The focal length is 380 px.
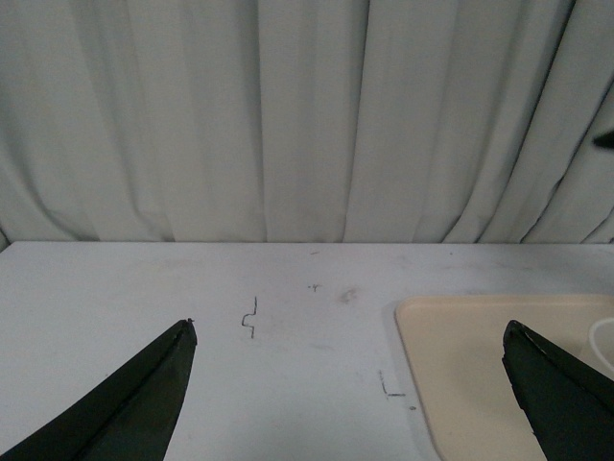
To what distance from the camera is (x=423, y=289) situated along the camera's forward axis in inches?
20.21

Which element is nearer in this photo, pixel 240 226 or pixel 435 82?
pixel 435 82

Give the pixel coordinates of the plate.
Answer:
(469, 364)

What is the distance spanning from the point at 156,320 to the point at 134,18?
33.6cm

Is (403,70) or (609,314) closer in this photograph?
(403,70)

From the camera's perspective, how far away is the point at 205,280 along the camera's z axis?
1.715 feet

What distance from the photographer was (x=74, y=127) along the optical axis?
0.47 metres

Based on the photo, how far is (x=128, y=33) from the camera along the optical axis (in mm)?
422

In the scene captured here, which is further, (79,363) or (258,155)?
(258,155)

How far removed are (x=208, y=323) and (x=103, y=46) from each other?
0.34 m

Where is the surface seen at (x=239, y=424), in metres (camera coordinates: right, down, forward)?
(-0.060, 0.170, 0.342)

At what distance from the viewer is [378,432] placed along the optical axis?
0.34m

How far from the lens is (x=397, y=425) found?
343 millimetres

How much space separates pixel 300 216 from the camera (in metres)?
0.57

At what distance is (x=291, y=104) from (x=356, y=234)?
0.23m

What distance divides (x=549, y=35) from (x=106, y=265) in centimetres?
63.7

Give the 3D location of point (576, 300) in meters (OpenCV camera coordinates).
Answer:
(0.349, 0.083, 0.492)

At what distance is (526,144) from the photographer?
49.6 cm
